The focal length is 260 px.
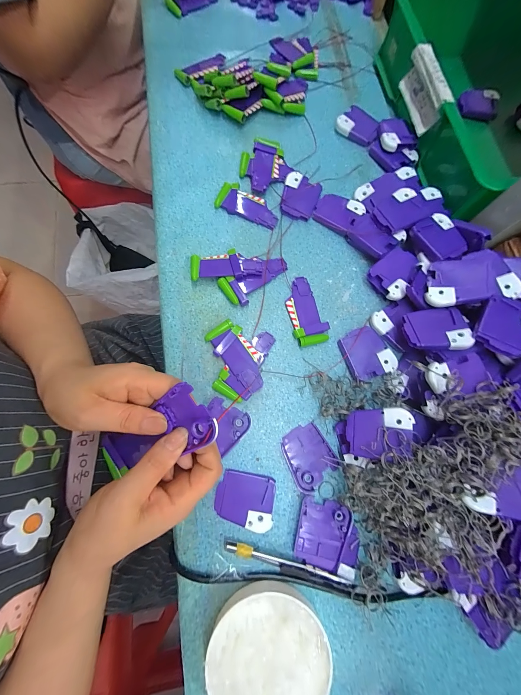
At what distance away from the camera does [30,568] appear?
0.19m

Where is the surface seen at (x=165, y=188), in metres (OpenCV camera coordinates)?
(-0.134, -0.224, 0.361)

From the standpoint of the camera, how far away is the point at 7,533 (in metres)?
0.18

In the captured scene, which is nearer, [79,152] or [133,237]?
[79,152]

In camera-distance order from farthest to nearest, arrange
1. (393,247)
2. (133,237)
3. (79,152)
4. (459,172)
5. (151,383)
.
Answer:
(133,237)
(79,152)
(459,172)
(393,247)
(151,383)

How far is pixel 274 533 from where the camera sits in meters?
0.27

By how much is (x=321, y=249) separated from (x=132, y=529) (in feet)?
1.18

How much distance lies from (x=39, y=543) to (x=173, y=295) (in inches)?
10.18

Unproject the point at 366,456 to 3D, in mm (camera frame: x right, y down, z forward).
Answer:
(108, 111, 261)

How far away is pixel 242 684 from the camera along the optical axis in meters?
0.22

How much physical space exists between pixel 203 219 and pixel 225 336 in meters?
0.17

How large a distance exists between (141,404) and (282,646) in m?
0.25

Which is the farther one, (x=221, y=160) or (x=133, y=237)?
(x=133, y=237)

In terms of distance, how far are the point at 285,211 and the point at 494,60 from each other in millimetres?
547

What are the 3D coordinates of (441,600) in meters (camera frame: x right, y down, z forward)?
(0.187, 0.261, 0.264)

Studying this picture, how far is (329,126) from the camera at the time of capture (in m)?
0.40

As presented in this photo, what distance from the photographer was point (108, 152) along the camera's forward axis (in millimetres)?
569

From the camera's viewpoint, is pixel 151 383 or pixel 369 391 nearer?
pixel 151 383

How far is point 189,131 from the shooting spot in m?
0.39

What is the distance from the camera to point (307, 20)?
1.460 ft

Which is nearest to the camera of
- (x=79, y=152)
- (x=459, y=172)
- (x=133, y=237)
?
(x=459, y=172)

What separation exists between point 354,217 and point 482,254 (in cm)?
15.5

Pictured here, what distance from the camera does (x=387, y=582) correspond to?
255mm
